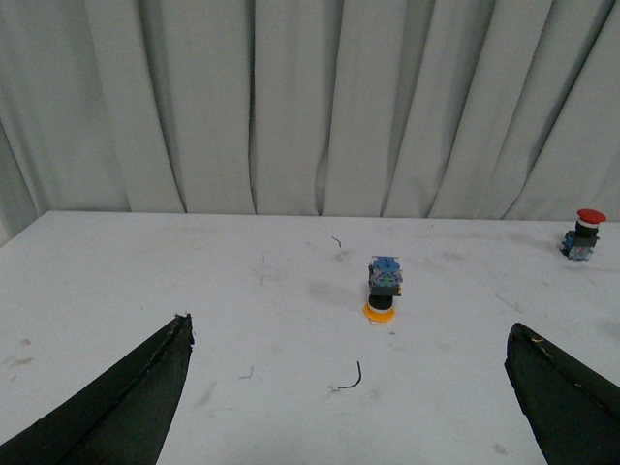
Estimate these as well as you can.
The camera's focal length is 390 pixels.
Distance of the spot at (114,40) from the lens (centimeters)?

I'd estimate 50.5 centimeters.

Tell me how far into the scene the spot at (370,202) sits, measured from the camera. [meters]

The spot at (370,202) sits about 0.681 meters away.

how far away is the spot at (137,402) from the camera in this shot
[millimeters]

Its depth is about 73 millimeters.

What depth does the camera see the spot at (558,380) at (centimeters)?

Looks like 8.2 centimeters.

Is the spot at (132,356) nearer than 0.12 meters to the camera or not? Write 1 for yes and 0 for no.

1

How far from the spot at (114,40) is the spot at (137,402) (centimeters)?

Roughly 56.9 centimeters.

